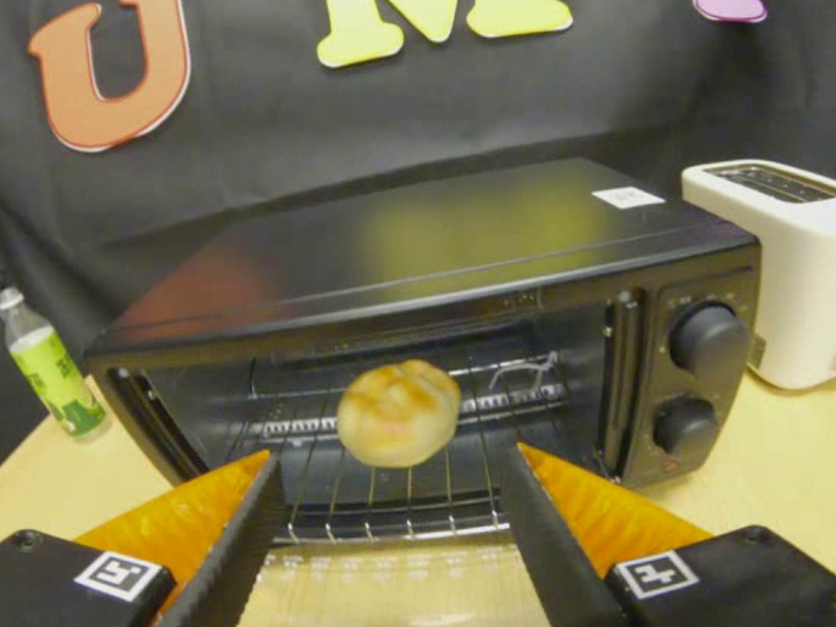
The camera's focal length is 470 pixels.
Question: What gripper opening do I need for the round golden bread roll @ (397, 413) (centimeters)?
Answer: 6.4 cm

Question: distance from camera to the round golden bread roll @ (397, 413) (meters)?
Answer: 0.228 m

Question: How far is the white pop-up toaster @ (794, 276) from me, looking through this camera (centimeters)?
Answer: 23.2 cm

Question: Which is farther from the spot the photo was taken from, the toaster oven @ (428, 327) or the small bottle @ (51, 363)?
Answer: The small bottle

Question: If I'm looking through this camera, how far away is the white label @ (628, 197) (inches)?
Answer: 9.0 in

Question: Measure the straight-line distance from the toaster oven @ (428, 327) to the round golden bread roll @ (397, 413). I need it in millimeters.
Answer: 77 mm

